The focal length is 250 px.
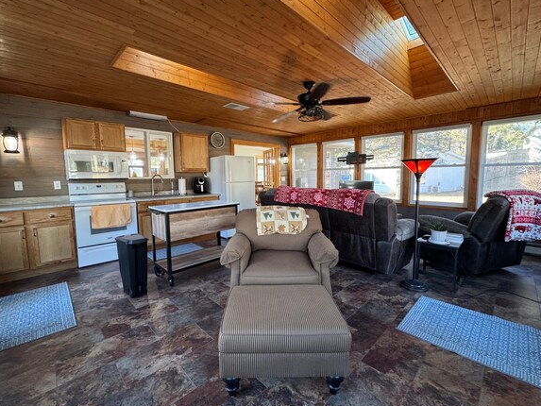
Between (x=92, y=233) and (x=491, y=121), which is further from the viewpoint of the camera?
(x=491, y=121)

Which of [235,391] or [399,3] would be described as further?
[399,3]

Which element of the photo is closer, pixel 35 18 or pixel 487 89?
pixel 35 18

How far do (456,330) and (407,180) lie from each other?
164 inches

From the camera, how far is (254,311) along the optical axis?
1.54 m

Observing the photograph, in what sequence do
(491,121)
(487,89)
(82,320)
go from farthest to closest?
(491,121), (487,89), (82,320)

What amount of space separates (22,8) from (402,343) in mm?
3817

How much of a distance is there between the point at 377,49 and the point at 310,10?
129 cm

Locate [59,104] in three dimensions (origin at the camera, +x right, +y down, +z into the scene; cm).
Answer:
(-330, -154, 386)

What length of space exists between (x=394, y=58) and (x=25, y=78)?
15.1ft

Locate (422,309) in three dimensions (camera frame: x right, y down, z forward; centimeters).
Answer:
(147, 102, 243)

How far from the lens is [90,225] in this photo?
362 cm

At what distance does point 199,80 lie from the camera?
3455 mm

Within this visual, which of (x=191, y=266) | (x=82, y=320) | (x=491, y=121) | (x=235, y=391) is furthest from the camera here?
(x=491, y=121)

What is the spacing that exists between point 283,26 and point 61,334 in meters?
3.20

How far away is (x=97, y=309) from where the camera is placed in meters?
2.50

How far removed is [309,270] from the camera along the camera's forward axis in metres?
2.16

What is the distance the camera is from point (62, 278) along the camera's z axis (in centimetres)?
329

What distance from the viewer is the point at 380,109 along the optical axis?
15.3 ft

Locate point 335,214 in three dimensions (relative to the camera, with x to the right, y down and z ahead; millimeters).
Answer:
(868, 154, 3337)

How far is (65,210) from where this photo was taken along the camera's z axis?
11.3 feet

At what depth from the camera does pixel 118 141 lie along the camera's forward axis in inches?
164

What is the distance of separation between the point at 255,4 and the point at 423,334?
2.89 meters
